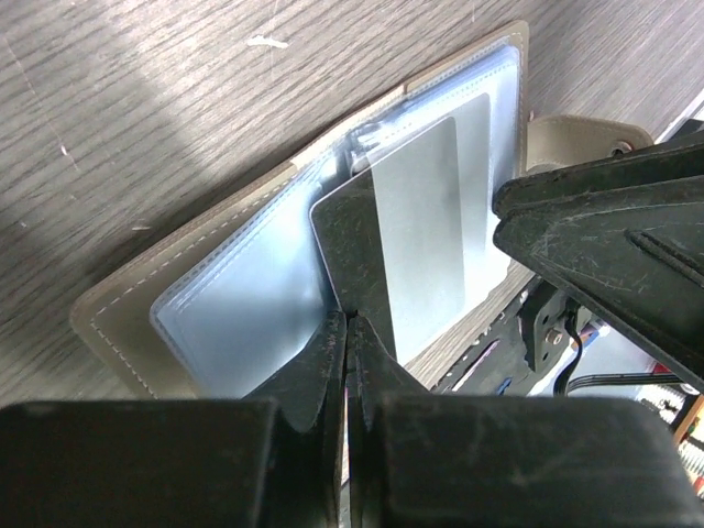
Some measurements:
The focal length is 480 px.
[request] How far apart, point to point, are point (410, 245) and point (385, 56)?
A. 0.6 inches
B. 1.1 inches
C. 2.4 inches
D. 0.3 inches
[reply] C
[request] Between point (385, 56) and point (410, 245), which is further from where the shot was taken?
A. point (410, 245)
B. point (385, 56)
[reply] A
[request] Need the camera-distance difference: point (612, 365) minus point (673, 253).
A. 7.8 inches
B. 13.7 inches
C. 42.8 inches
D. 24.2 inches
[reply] A
